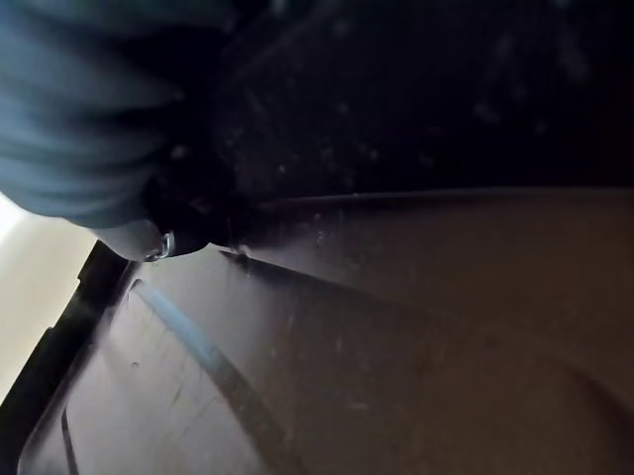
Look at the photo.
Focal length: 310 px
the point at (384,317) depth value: 0.061 m
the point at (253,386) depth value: 0.078 m
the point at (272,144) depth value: 0.070 m
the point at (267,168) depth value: 0.077 m
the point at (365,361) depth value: 0.061 m
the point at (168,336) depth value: 0.108 m
